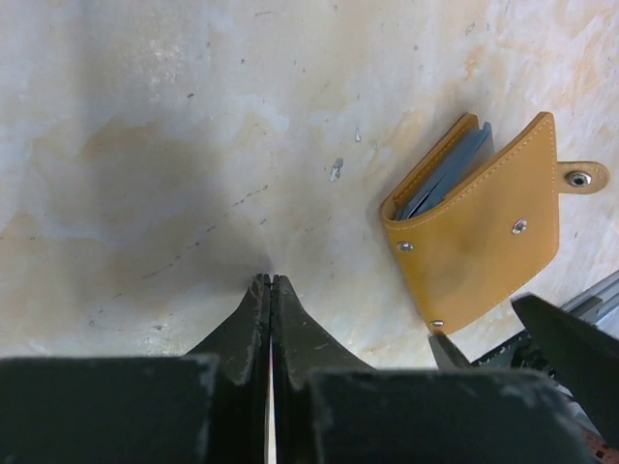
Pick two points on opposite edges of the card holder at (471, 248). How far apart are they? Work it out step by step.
Actual size ≈ 8.8 cm
Edge pixels: (408, 286), (555, 139)
Size in pixels = √((555 − 408)² + (286 − 139)²) = 208 px
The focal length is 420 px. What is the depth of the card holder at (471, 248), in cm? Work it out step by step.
Depth = focal length × actual size ÷ size in pixels = 420 × 8.8 ÷ 208 = 17.8 cm
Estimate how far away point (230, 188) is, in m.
0.13
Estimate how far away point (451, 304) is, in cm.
21.3
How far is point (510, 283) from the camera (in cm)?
22.2
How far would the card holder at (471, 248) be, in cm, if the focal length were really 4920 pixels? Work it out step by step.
Depth = focal length × actual size ÷ size in pixels = 4920 × 8.8 ÷ 208 = 208.2 cm
